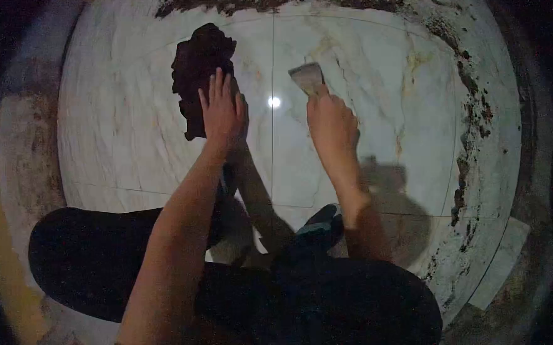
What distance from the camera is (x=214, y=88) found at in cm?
39.1

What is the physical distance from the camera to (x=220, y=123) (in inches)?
15.01

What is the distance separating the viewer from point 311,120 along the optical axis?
31.5 centimetres

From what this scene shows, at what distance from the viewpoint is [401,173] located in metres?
0.40

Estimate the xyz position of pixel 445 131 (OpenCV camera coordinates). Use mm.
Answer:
(447, -124, 352)

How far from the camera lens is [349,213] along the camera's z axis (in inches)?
10.68

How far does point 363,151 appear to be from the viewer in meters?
0.41

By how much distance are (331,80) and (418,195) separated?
358mm

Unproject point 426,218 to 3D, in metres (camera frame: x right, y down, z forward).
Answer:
(0.423, 0.116, 0.402)

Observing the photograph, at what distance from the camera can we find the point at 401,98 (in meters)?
0.36

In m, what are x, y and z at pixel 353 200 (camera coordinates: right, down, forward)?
(0.116, 0.040, 0.270)

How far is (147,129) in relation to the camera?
1.647 ft

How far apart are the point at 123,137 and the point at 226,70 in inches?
18.25

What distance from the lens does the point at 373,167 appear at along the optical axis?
16.09 inches
